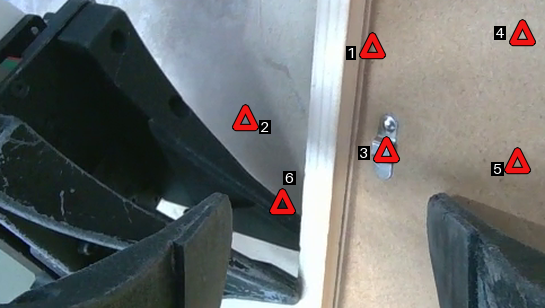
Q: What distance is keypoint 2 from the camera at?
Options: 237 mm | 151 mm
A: 237 mm
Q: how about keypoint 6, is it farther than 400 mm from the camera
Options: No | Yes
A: No
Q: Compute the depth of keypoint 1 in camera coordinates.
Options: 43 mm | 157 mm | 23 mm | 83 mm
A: 157 mm
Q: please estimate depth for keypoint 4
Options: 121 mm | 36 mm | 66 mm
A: 121 mm
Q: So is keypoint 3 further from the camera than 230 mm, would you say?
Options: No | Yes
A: No
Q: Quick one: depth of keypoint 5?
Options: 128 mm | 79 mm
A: 128 mm
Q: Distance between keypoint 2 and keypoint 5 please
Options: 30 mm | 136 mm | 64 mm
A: 136 mm
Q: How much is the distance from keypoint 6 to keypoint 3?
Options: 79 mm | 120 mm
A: 79 mm
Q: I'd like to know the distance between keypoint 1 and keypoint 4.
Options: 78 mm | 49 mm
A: 49 mm
